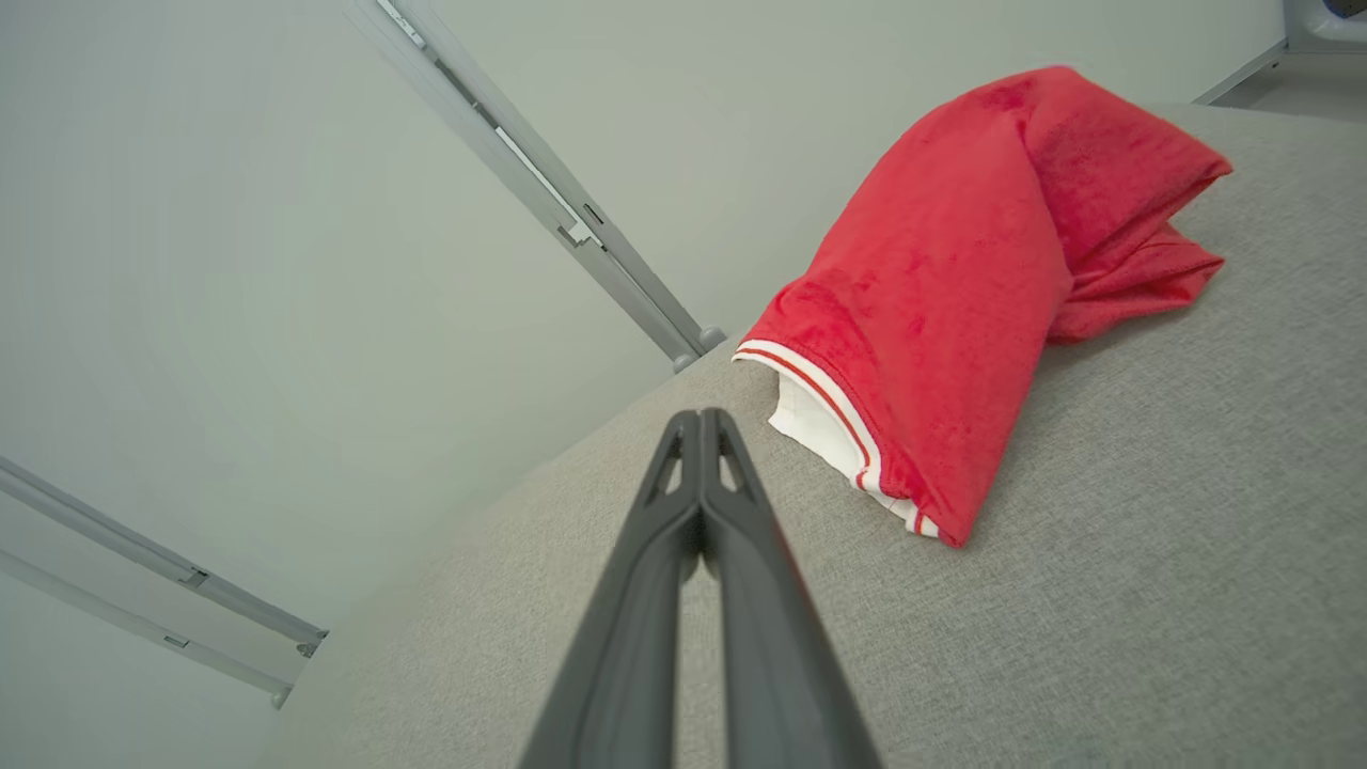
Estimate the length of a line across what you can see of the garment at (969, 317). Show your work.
True size ~ 20.5 cm
Endpoints: (848, 475), (1133, 105)
Size in pixels = sqrt((1133 - 848)**2 + (475 - 105)**2) = 467 px
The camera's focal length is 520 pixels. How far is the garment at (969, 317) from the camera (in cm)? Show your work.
Distance from the camera = focal length * true size / size in pixels = 520 * 20.5 / 467 = 22.8 cm
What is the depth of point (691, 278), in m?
0.760
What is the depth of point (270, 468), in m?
0.828
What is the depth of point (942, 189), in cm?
25.8
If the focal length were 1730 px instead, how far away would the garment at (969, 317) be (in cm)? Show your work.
Distance from the camera = focal length * true size / size in pixels = 1730 * 20.5 / 467 = 75.9 cm
